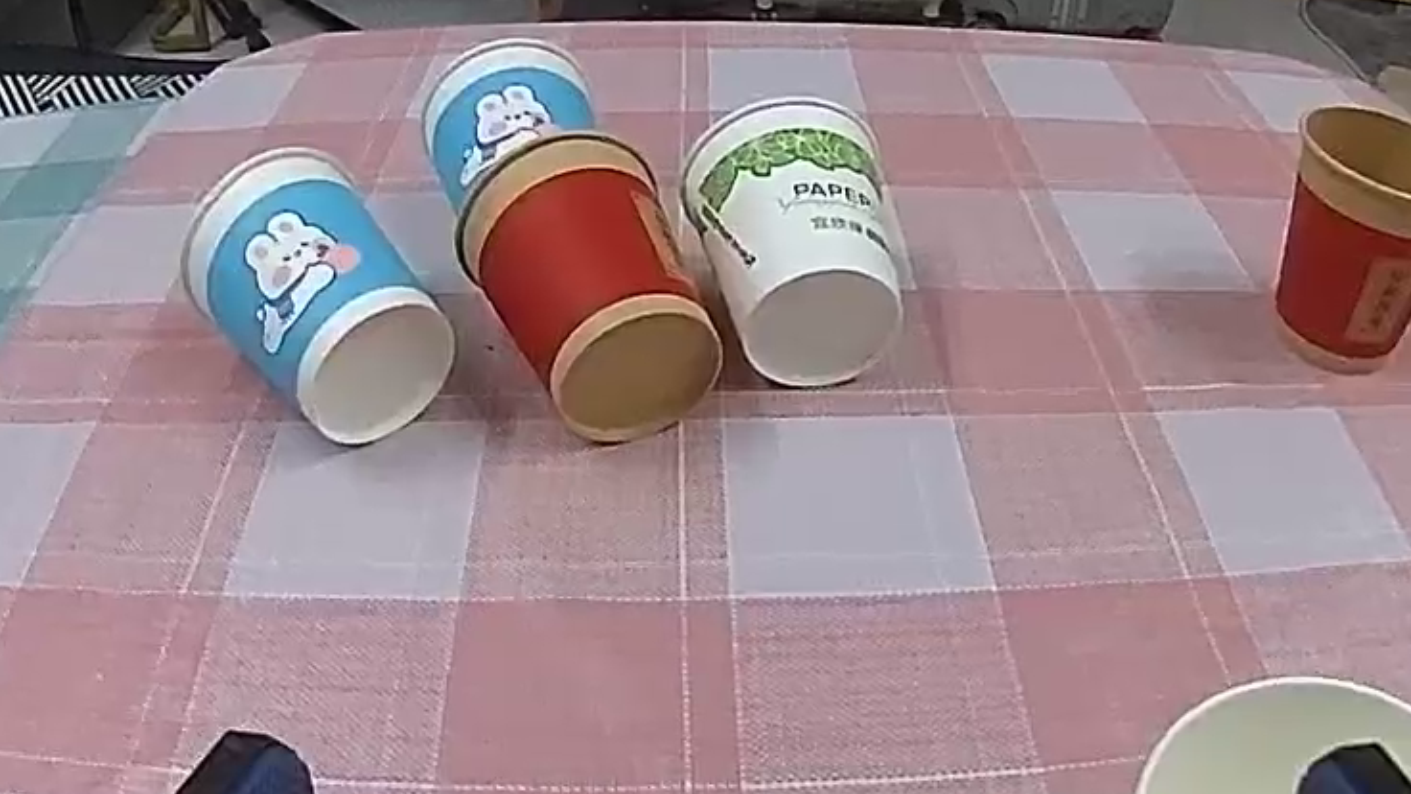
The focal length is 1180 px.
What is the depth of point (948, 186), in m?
0.52
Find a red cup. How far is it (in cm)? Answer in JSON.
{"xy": [1381, 200], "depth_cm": 37.2}
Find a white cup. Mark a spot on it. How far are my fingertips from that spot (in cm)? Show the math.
Where the fingertips would meet: at (801, 718), depth ≈ 13.1 cm
White cup: at (785, 183), depth ≈ 39.0 cm
Forward = object depth − fingertip depth = 39.0 − 13.1 = 25.9 cm
Right of the fingertips ≈ -0.6 cm
Down from the fingertips ≈ -11.1 cm
Distance = √(forward² + right² + down²) = √(25.9² + (-0.6)² + (-11.1)²) = 28.2 cm
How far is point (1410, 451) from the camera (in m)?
0.40
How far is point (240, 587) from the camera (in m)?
0.32
